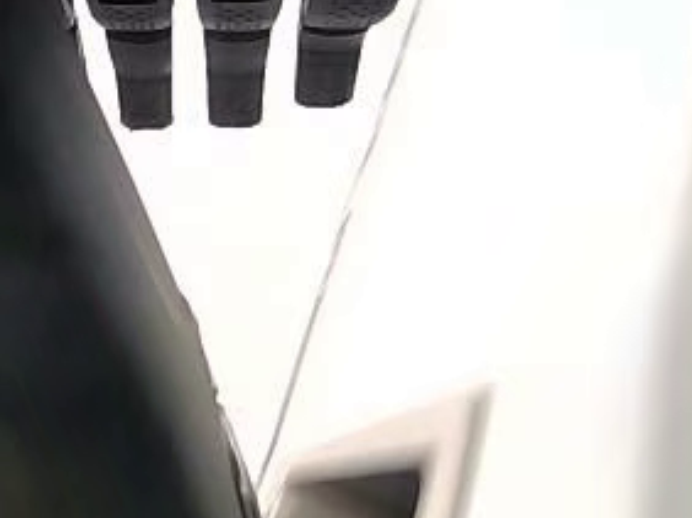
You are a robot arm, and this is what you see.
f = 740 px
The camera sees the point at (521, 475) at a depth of 21.5 cm.
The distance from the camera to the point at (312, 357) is 65.0 cm.
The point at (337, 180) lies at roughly 75.5 cm from the camera.
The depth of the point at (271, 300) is 70.2 cm.
